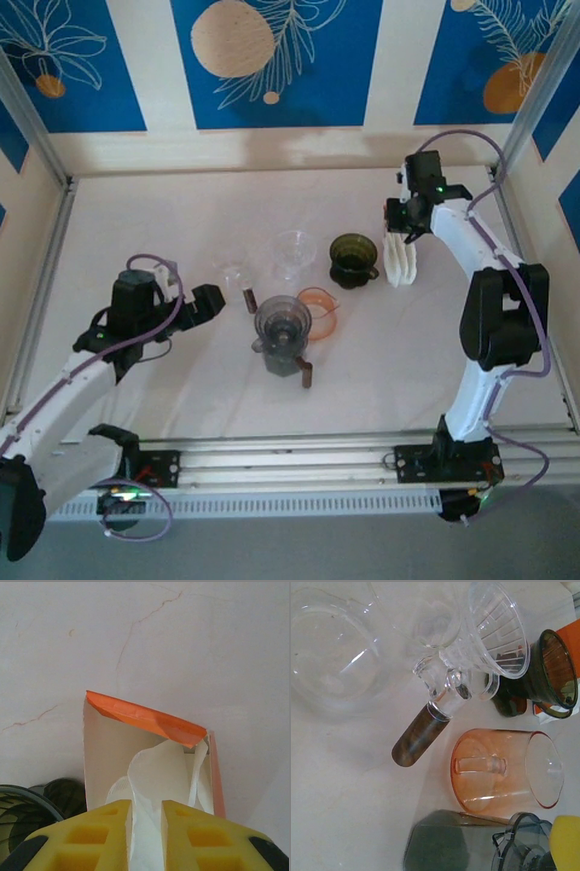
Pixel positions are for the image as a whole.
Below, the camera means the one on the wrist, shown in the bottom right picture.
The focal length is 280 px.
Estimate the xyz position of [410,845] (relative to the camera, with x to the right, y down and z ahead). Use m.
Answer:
(-0.023, 0.107, 0.252)

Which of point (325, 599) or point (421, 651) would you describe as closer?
point (325, 599)

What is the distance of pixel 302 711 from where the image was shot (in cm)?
20.5

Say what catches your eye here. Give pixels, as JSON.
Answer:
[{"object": "clear dripper", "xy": [498, 625]}]

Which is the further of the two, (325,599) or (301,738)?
(325,599)

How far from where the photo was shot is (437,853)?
226mm

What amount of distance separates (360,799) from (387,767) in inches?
1.56

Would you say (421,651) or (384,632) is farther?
(421,651)

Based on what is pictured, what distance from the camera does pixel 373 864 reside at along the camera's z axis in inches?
8.83

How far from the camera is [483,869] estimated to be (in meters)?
0.193

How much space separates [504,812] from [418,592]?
0.262 metres

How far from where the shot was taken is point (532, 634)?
0.542 metres

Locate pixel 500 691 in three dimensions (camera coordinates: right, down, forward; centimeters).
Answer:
(8.8, -4.8, 39.4)

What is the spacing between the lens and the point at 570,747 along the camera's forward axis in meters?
0.565

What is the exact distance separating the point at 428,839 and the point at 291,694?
164mm

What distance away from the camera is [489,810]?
28.8cm

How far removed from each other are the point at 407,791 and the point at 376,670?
0.388 ft

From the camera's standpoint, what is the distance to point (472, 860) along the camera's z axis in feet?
0.663
